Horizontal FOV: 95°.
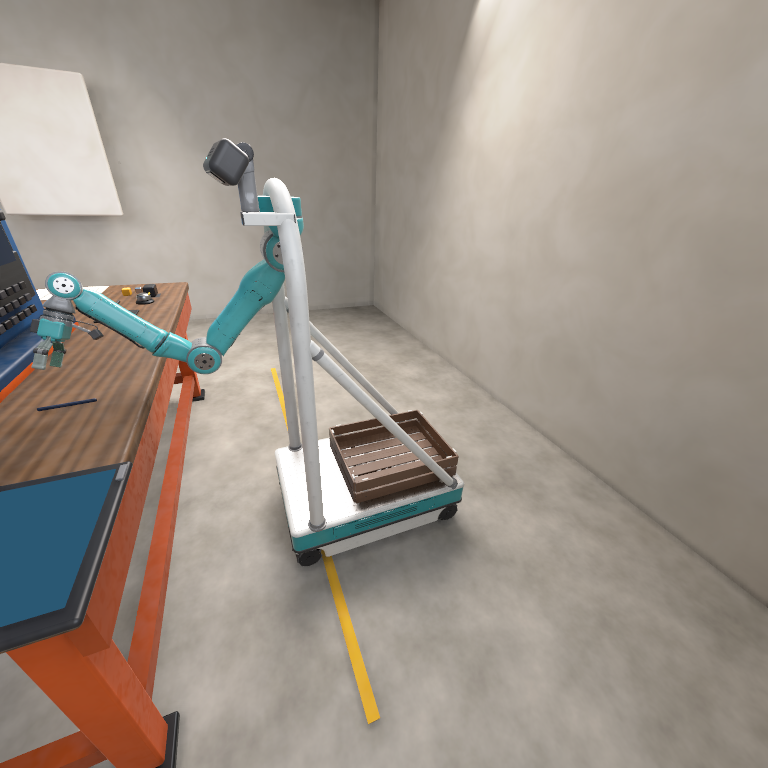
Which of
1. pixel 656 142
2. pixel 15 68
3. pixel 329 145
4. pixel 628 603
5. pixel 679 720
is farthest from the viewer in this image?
pixel 329 145

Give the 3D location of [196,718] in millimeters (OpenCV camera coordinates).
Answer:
(-576, 1027, 1070)

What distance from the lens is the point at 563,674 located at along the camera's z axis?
1.201 meters

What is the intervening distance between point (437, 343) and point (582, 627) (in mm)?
2614

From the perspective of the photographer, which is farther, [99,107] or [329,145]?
[329,145]

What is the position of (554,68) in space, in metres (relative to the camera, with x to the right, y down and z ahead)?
(0.941, -1.742, 1.924)

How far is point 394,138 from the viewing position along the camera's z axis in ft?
12.275

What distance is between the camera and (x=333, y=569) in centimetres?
149.9

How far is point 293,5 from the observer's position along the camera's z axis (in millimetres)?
3365

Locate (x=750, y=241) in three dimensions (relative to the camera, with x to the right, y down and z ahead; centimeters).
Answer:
(137.3, -53.4, 130.5)

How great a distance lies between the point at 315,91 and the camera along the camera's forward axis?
3.727m

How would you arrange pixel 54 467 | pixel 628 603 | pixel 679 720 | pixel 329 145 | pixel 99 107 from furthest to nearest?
pixel 329 145
pixel 99 107
pixel 628 603
pixel 679 720
pixel 54 467

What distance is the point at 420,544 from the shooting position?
1630 millimetres

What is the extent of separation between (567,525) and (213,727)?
5.358 ft

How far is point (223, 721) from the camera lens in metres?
1.066

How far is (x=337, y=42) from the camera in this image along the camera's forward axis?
3.613 metres

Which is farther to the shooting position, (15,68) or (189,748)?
(15,68)

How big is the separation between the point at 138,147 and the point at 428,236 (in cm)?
296.6

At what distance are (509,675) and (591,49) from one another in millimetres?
2775

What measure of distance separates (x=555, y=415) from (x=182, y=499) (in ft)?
7.427

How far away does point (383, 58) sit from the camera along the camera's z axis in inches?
145.48

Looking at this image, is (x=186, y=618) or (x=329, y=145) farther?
(x=329, y=145)

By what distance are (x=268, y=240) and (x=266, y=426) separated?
1.581 metres
